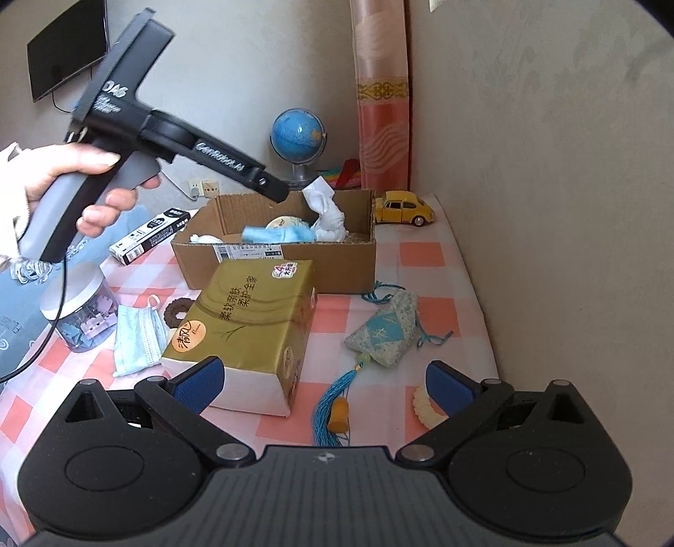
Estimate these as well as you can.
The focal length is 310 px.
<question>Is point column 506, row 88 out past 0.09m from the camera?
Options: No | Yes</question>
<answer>Yes</answer>
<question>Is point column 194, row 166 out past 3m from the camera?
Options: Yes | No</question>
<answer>No</answer>
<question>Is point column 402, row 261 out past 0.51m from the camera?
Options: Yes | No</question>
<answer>No</answer>
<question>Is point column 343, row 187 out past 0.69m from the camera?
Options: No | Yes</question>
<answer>Yes</answer>
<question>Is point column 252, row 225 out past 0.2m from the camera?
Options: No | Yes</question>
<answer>Yes</answer>
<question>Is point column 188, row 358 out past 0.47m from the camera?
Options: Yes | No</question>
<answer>No</answer>
